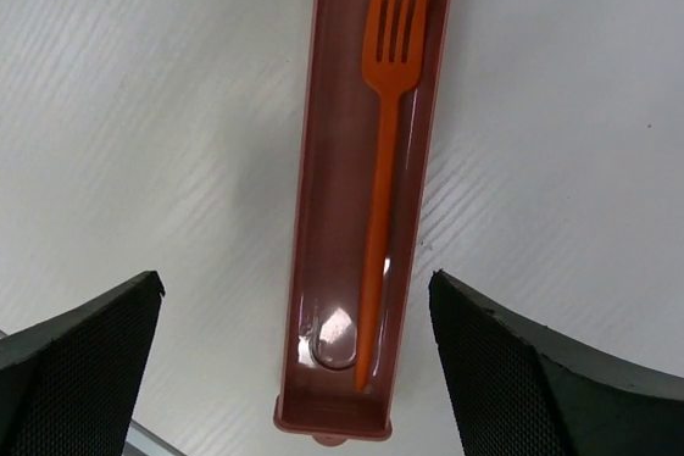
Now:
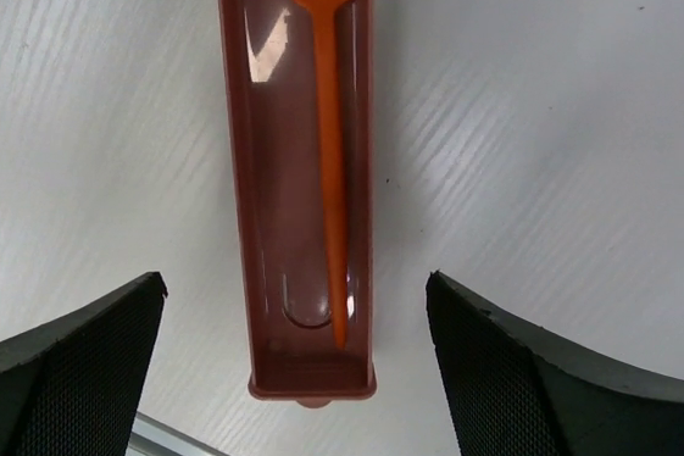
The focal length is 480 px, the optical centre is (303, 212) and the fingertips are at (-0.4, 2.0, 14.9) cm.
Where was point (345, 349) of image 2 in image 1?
[365, 392]
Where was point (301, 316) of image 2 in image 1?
[326, 357]
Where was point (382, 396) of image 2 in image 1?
[391, 443]
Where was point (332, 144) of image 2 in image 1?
[381, 207]
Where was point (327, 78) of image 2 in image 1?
[386, 151]
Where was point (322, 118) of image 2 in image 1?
[376, 184]
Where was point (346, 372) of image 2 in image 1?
[364, 414]
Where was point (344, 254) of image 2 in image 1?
[376, 304]
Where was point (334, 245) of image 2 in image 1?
[369, 295]
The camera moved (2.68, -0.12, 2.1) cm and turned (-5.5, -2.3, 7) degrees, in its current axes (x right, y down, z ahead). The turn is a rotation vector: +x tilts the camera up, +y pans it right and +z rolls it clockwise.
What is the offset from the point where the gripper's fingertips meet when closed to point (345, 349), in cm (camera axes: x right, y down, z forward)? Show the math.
Same point in image 1: (365, 392)
Lens distortion: small
Corrected for the turn = (365, 392) rotated by (5.5, 2.3, -7) degrees = (401, 333)
Shift in x = 401 − 345 = 56 px
Pixels from centre = 401 − 303 = 98 px
Depth = (focal length × move right − pixels from centre × move ahead) / shift = (480 × 2.68 − 98 × 2.1) / 56 = (1286.4 − 205.8) / 56 = 1080.6 / 56 = 19.3 cm
Right of the camera = (x − centre x) × depth / focal length = (345 − 303) × 19.3 / 480 = 1.7 cm
Down from the camera = (y − centre y) × depth / focal length = (349 − 212) × 19.3 / 480 = 5.5 cm
From the fingertips = (right, down, depth) − fingertips = (1.7, 5.5, 19.3) − (-0.4, 2.0, 14.9) = (2.1, 3.5, 4.4) cm
Between the fingers? no
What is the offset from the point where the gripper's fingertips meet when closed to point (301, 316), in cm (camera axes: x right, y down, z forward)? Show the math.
Same point in image 1: (326, 357)
Lens distortion: small
Corrected for the turn = (326, 357) rotated by (5.5, 2.3, -7) degrees = (359, 304)
Shift in x = 359 − 301 = 58 px
Pixels from centre = 359 − 303 = 56 px
Depth = (focal length × move right − pixels from centre × move ahead) / shift = (480 × 2.68 − 56 × 2.1) / 58 = (1286.4 − 117.6) / 58 = 1168.8 / 58 = 20.2 cm
Right of the camera = (x − centre x) × depth / focal length = (301 − 303) × 20.2 / 480 = -0.1 cm
Down from the camera = (y − centre y) × depth / focal length = (316 − 212) × 20.2 / 480 = 4.4 cm
From the fingertips = (right, down, depth) − fingertips = (-0.1, 4.4, 20.2) − (-0.4, 2.0, 14.9) = (0.3, 2.4, 5.3) cm
Between the fingers? no
